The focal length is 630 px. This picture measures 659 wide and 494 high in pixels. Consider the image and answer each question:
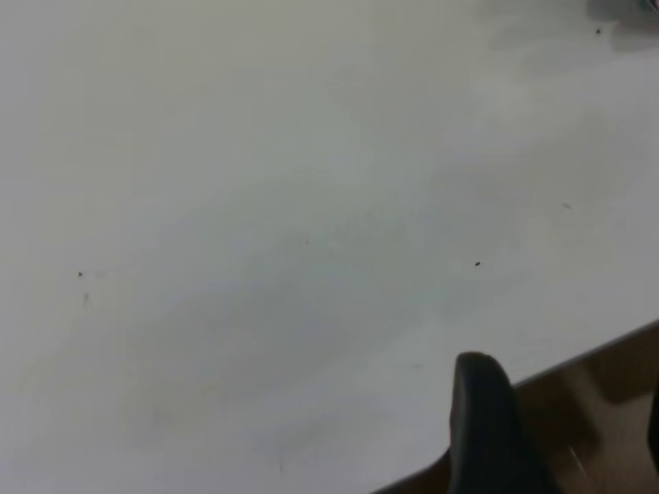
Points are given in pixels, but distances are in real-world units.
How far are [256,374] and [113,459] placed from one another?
0.092 meters

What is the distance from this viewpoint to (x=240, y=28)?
0.516m

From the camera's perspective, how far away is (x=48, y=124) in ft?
1.546

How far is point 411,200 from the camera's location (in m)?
0.437

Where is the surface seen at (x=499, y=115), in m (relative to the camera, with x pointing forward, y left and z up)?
(0.466, -0.121, 0.102)

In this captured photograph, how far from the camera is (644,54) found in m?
0.487

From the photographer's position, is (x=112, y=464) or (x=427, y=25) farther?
(x=427, y=25)

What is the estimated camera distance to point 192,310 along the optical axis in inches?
15.86

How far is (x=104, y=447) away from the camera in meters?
0.365

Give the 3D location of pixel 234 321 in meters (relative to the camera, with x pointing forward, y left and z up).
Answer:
(0.399, 0.064, -0.043)

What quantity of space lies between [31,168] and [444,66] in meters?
0.313

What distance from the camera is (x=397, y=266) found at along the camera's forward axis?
41.6 cm

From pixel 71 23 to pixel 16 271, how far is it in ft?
0.739

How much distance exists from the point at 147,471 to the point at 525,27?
423mm

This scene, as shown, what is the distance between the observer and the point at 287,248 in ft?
1.385

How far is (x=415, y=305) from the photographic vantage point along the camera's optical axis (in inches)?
15.87

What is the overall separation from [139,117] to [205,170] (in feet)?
0.233

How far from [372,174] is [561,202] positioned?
5.14 inches

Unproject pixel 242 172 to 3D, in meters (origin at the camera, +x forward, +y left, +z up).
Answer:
(0.449, 0.066, 0.058)
